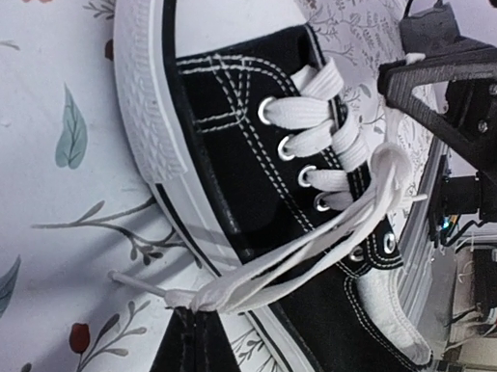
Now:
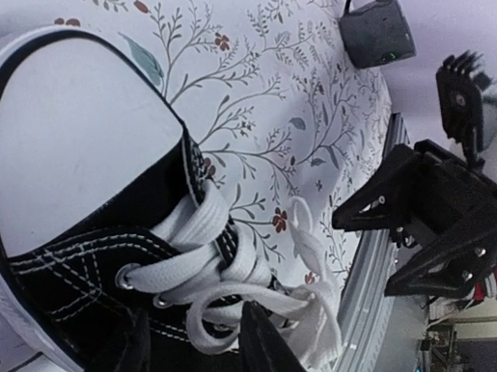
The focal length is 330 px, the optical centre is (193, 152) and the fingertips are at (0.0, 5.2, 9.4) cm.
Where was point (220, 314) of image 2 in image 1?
[326, 178]
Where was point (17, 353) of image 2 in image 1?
[124, 198]
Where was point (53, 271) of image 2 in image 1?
[216, 75]
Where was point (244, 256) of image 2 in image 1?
[350, 127]
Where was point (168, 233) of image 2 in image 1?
[299, 83]
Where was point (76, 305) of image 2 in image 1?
[224, 119]
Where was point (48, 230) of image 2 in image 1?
[221, 37]
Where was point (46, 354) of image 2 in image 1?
[169, 187]
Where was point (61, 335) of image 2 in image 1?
[200, 151]
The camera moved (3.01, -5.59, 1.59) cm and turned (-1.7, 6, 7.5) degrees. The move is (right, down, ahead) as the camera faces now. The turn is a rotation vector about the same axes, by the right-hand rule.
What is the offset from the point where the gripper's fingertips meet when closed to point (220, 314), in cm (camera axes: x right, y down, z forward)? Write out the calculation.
Same point in image 1: (326, 178)
Lens distortion: too large to triangulate
Estimated depth ≈ 10.6 cm
Right of the camera ≈ 0.9 cm
Down from the camera ≈ 5.7 cm
Offset = (right, down, depth) - fingertips = (0.9, 5.7, 10.6) - (0.0, 5.2, 9.4) = (0.9, 0.5, 1.2) cm
Between the fingers? maybe
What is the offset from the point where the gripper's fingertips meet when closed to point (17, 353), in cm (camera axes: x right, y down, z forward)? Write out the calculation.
Same point in image 1: (124, 198)
Lens distortion: too large to triangulate
Estimated depth ≈ 9.1 cm
Right of the camera ≈ -6.3 cm
Down from the camera ≈ 7.2 cm
Offset = (right, down, depth) - fingertips = (-6.3, 7.2, 9.1) - (0.0, 5.2, 9.4) = (-6.3, 2.0, -0.3) cm
Between the fingers? no
